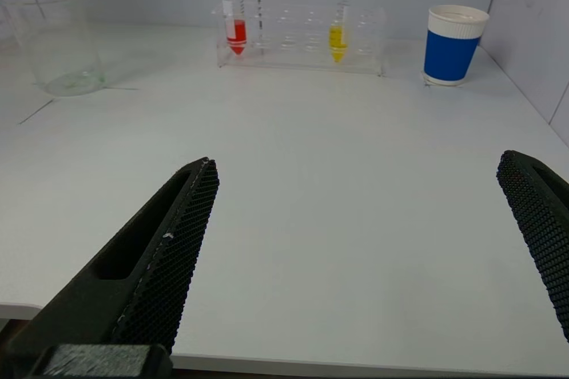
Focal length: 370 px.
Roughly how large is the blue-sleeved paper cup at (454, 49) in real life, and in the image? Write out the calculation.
Actual span ≈ 11.0 cm
Opposite edges: (450, 85), (460, 6)
Span in pixels = √((460 - 450)² + (85 - 6)²) = 80 px
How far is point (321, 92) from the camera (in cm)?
47.6
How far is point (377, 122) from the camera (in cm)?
42.4
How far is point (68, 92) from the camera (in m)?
0.439
